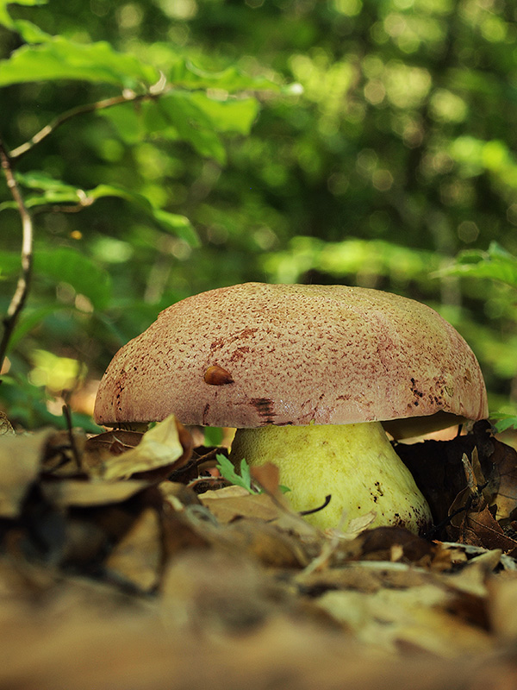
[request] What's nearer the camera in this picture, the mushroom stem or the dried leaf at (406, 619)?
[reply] The dried leaf.
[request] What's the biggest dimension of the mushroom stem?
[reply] Roughly 2.9 in.
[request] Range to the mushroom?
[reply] Roughly 10.8 in.
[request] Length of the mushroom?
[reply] Roughly 5.0 in.
